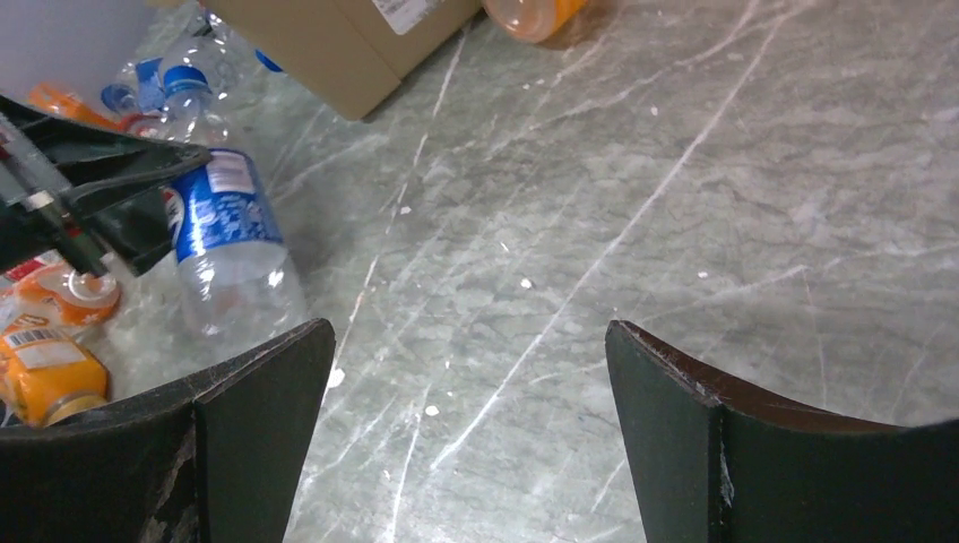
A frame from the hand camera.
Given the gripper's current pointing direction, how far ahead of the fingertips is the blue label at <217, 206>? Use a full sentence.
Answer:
The forward offset of the blue label at <217, 206> from the gripper's fingertips along the approach axis is 14.3 centimetres.
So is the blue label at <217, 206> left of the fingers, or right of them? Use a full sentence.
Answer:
The lateral correction needed for the blue label at <217, 206> is to the left.
